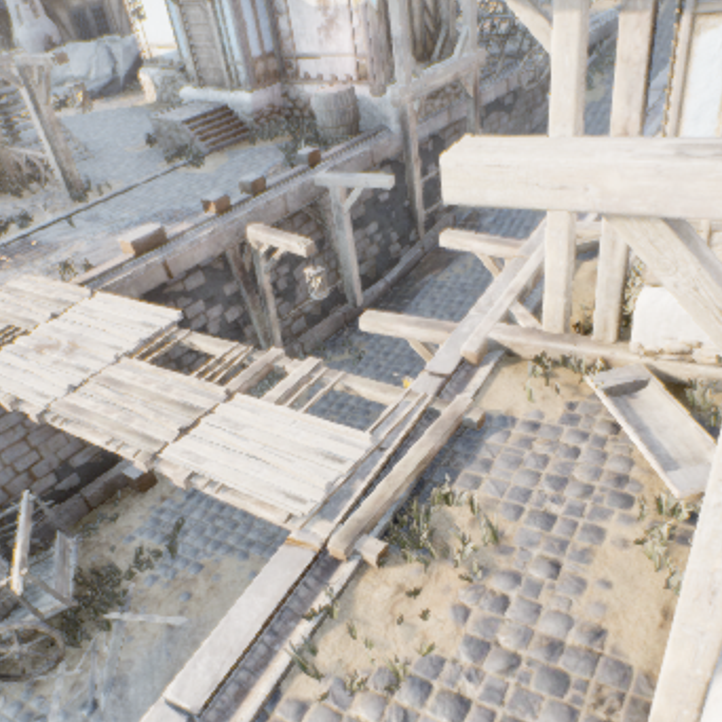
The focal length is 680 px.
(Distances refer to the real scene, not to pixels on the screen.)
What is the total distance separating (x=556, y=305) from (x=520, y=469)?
2.24 m

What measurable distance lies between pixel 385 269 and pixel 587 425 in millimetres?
10792

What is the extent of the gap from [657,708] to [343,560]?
9.19 ft

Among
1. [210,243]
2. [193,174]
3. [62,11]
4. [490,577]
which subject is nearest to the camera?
[490,577]

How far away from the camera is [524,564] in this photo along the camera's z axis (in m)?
5.61

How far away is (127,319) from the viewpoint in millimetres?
10044

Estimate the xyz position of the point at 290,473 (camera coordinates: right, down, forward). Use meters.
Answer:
(-0.71, 1.16, 6.66)

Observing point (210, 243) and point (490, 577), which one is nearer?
point (490, 577)

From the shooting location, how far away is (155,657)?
29.8ft

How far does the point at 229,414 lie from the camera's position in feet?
25.1

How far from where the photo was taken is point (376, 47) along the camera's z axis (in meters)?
16.2

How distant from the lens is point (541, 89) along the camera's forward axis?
2185cm

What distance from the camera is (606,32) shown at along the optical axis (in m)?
23.6

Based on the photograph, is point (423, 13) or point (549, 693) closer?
point (549, 693)

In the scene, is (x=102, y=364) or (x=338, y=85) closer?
(x=102, y=364)

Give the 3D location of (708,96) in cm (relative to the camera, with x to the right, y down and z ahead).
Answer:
(298, -222, 621)

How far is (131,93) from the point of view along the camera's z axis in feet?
86.8

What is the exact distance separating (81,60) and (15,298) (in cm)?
1987

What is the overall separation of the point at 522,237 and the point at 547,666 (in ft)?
46.5

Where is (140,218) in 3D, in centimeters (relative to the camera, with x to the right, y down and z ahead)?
(-464, -288, 1461)

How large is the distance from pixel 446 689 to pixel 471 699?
0.20m

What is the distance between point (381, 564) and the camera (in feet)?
19.1

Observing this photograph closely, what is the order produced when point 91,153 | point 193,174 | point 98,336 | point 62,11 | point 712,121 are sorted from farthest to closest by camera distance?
point 62,11
point 91,153
point 193,174
point 98,336
point 712,121
